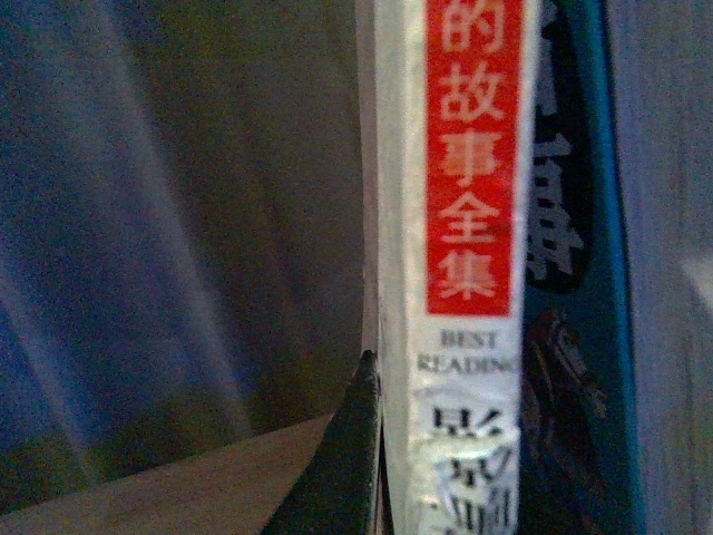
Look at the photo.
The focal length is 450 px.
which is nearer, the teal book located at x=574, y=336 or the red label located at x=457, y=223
red label

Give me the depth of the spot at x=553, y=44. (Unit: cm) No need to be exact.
9

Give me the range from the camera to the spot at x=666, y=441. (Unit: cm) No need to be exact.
11

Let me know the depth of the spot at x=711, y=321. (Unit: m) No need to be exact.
0.10

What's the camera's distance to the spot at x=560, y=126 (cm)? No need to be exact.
10

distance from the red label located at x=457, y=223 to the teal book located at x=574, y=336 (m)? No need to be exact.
0.08

